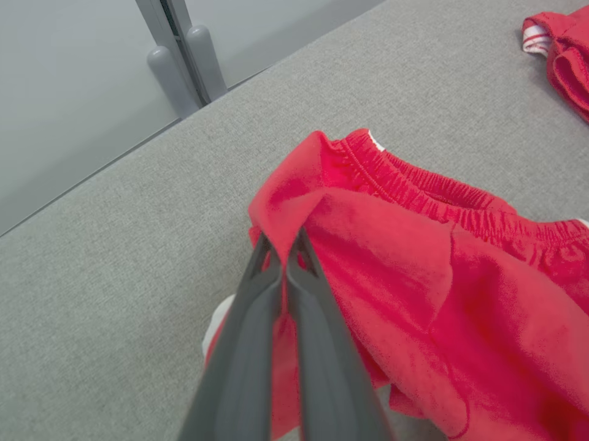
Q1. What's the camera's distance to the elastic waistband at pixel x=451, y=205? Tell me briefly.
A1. The elastic waistband at pixel x=451, y=205 sits 20.9 cm from the camera.

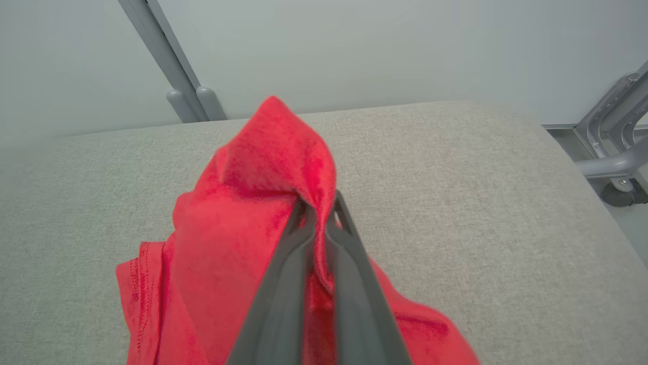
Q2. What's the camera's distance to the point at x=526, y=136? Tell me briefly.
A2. The point at x=526, y=136 sits 29.7 cm from the camera.

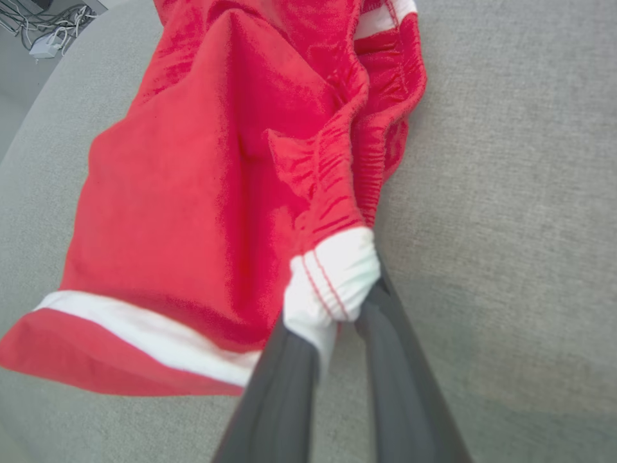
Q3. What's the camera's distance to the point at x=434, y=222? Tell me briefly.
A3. The point at x=434, y=222 sits 14.7 cm from the camera.

